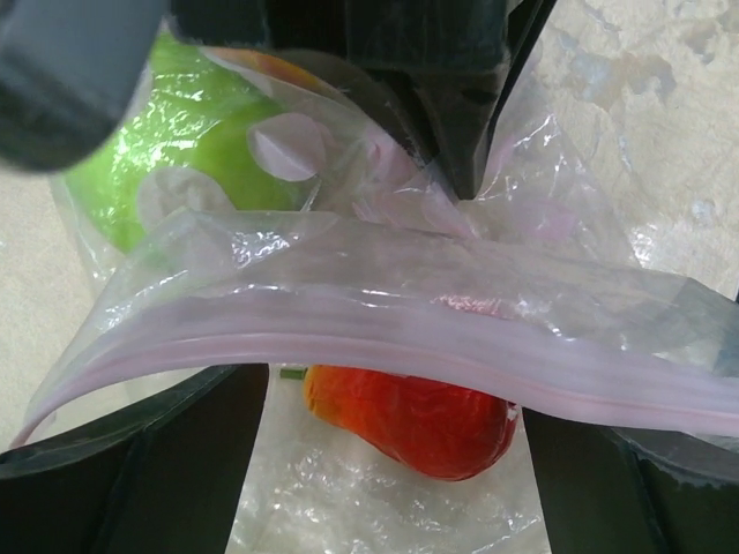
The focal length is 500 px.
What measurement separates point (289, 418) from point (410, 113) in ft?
0.42

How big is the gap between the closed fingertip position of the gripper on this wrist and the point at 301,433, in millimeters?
69

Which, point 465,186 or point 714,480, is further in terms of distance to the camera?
point 465,186

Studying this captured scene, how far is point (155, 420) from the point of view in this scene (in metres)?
0.09

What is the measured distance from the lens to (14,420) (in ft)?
0.70

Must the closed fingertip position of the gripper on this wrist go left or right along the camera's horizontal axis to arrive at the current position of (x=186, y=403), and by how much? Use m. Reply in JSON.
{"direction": "left", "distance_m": 0.043}

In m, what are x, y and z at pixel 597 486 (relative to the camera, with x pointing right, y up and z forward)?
(0.039, -0.036, 0.081)

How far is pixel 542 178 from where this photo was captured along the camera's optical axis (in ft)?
0.68

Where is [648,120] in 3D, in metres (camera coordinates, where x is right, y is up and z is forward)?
(0.122, 0.068, 0.206)

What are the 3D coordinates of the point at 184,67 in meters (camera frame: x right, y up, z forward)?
(-0.056, 0.064, 0.157)

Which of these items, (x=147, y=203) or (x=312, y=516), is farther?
(x=312, y=516)

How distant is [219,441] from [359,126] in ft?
0.36

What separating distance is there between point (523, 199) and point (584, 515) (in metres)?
0.14

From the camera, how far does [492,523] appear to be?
18.2 centimetres

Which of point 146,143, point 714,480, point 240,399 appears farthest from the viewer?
point 146,143

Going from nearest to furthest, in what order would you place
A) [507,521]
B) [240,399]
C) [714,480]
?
[714,480] → [240,399] → [507,521]

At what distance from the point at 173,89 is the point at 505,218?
13.0cm

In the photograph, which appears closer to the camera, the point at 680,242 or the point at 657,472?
the point at 657,472

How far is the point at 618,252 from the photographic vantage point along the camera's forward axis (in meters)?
0.20

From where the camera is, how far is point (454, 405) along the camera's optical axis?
0.467 ft

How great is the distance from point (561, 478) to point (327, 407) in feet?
0.27

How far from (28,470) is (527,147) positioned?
199mm

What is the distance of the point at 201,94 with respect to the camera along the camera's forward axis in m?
0.15

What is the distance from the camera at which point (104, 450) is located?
78 millimetres

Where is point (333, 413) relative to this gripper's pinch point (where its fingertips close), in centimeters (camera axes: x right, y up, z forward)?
(-1.8, -1.9, 1.5)

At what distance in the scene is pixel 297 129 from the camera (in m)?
0.16

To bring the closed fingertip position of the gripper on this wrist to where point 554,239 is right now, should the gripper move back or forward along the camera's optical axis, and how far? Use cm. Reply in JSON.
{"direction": "forward", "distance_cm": 5.2}
